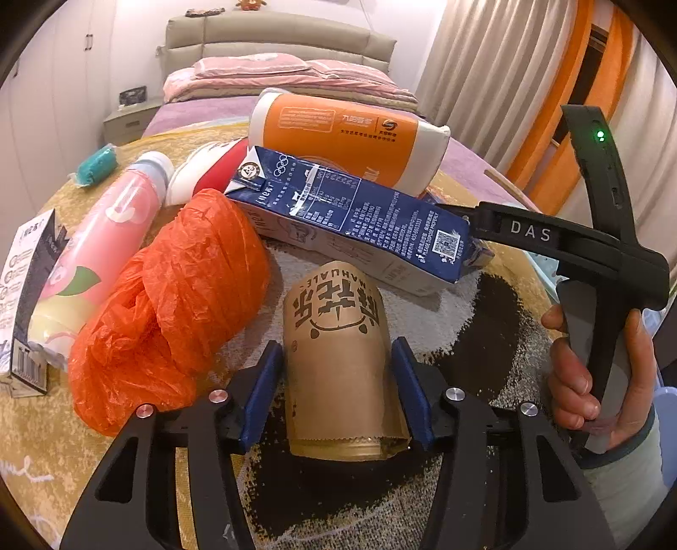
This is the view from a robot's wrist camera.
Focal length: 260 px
Q1. Figure out whether the point at (127,344) or the point at (348,188) is nearer the camera.
Options: the point at (348,188) | the point at (127,344)
A1. the point at (127,344)

Q2. Figure out whether the point at (151,405) or the point at (343,141) is nearer the camera.
Options: the point at (151,405) | the point at (343,141)
A2. the point at (151,405)

Q3. Figure out whether the point at (245,383) or the point at (307,233) is nearer the camera.
Options: the point at (307,233) | the point at (245,383)
A3. the point at (245,383)

Q4. distance from camera to the point at (419,481)?
Options: 4 inches | 6 inches | 2 inches
A4. 4 inches

